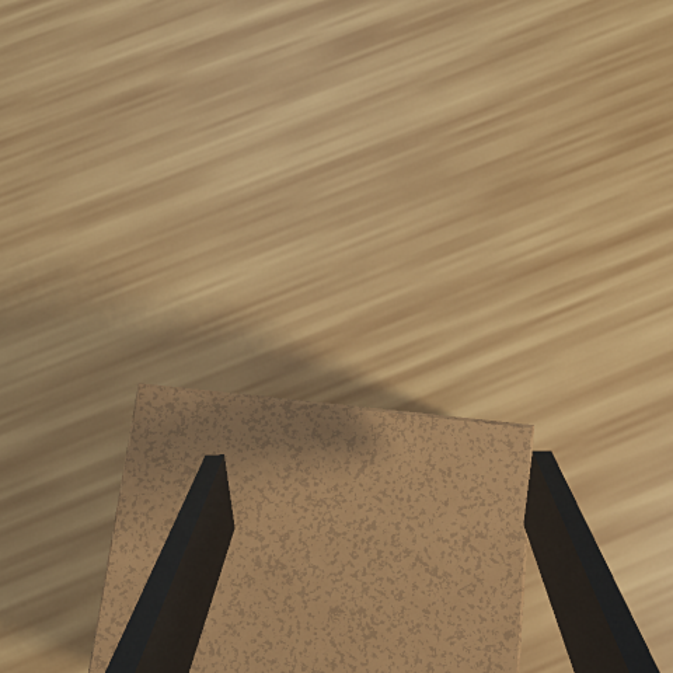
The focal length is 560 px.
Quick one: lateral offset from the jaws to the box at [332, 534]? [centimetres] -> 1.1cm to the left.
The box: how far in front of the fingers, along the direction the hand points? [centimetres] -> 1.8cm.
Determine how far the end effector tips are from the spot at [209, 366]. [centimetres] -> 14.0cm.
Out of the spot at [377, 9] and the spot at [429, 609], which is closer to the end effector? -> The spot at [429, 609].
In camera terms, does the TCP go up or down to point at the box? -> Down.
